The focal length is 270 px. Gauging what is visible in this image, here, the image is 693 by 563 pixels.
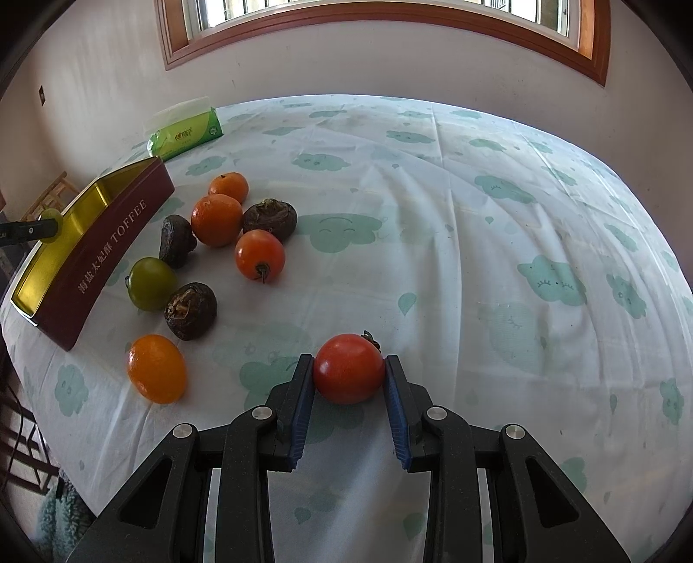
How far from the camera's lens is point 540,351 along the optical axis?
125mm

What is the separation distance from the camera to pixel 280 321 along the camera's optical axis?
0.148 meters

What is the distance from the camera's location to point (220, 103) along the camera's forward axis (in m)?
0.725

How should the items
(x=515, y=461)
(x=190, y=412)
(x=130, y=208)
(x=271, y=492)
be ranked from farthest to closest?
(x=130, y=208) > (x=190, y=412) > (x=271, y=492) > (x=515, y=461)

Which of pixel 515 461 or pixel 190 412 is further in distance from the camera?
pixel 190 412

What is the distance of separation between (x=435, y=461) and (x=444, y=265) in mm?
128

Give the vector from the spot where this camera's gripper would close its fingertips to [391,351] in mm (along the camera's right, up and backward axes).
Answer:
(22, 7, -5)

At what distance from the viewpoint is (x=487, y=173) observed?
24.5 cm

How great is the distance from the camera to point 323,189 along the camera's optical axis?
0.228 m

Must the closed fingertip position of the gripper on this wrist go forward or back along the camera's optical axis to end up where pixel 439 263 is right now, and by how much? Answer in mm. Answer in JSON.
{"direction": "forward", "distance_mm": 38}

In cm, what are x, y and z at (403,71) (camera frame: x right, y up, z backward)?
(15.9, 62.8, -54.7)

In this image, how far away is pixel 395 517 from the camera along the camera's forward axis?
0.278 feet

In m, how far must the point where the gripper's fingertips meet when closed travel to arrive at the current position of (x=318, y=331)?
0.027

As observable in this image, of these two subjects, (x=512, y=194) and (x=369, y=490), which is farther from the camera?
(x=512, y=194)

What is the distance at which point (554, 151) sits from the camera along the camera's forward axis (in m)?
0.331

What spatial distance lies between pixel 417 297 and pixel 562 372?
10.5cm

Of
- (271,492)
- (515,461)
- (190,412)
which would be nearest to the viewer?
(515,461)

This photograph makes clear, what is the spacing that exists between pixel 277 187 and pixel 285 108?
34.8 cm

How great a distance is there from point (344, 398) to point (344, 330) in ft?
0.148

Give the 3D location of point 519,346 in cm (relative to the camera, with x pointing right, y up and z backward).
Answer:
(9.9, -3.1, -12.9)

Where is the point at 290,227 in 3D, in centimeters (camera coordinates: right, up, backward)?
(-4.0, 4.6, -18.0)

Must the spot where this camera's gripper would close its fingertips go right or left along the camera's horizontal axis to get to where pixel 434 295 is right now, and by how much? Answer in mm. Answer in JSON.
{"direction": "right", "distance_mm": 51}

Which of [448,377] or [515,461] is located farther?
[448,377]

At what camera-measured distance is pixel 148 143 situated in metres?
0.314

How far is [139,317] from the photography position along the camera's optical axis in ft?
0.501

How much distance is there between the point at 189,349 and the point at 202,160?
0.302 metres

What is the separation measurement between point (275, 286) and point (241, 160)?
8.76 inches
